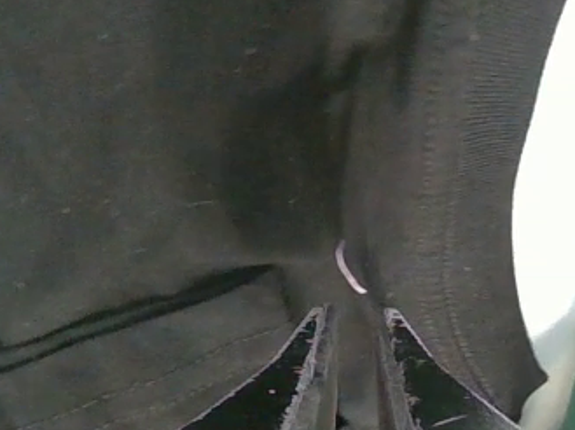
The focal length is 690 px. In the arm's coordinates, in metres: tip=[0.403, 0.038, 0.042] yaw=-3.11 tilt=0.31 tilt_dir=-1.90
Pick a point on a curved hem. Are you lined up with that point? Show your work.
Curved hem: pixel (474, 168)
Spot straight below the gripper: (345, 270)
Error right in the image ≈ 0.029 m
Error up in the image ≈ 0.027 m
Image right, in the arm's axes = (cos(yaw), sin(yaw)) = (cos(-3.11), sin(-3.11)) = (-1.000, -0.032)
Image up, in the arm's axes = (-sin(yaw), cos(yaw)) = (0.032, -1.000)
Move = error right · image right + error up · image up = 0.029 · (-1.000, -0.032) + 0.027 · (0.032, -1.000) = (-0.028, -0.028) m
Goal = tip + move = (0.403, 0.038) + (-0.028, -0.028) = (0.375, 0.010) m
Distance to move = √((-0.028)² + (-0.028)²) = 0.040 m
Lined up (within 0.02 m)? 0.040 ≥ 0.02, so no
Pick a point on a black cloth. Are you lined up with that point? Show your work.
Black cloth: pixel (56, 81)
Spot straight below the gripper: (345, 270)
Error right in the image ≈ -0.055 m
Error up in the image ≈ 0.050 m
Image right, in the arm's axes = (cos(yaw), sin(yaw)) = (cos(-3.11), sin(-3.11)) = (-1.000, -0.032)
Image up, in the arm's axes = (-sin(yaw), cos(yaw)) = (0.032, -1.000)
Move = error right · image right + error up · image up = -0.055 · (-1.000, -0.032) + 0.050 · (0.032, -1.000) = (0.057, -0.048) m
Goal = tip + move = (0.403, 0.038) + (0.057, -0.048) = (0.460, -0.010) m
Distance to move = √(0.057² + (-0.048)²) = 0.075 m
Lined up (within 0.02 m)? 0.075 ≥ 0.02, so no
